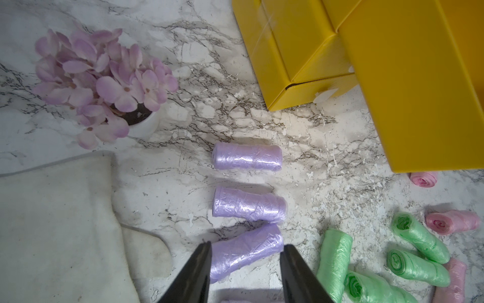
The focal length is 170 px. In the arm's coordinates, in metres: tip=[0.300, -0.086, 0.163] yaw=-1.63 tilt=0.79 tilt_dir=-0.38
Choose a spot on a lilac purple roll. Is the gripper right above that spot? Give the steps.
Lilac purple roll: at (262, 239)
Spot straight below the gripper: (211, 224)
Offset right in the image ≈ 0.062 m
Offset up in the image ≈ -0.017 m
Image right, in the arm's axes = (cos(yaw), sin(yaw)) = (cos(-1.63), sin(-1.63)) = (-0.059, -0.998)
Image up, in the arm's axes = (-sin(yaw), cos(yaw)) = (0.998, -0.059)
Move = offset right × image right + offset up × image up = 0.062 × (-0.059, -0.998) + (-0.017) × (0.998, -0.059) = (-0.021, -0.061) m
Goal = tip + move = (0.300, -0.086) + (-0.021, -0.061) = (0.279, -0.147) m
Length of the move = √((-0.021)² + (-0.061)²) = 0.065 m
Lined up (within 0.02 m)? 0.065 ≥ 0.02, so no
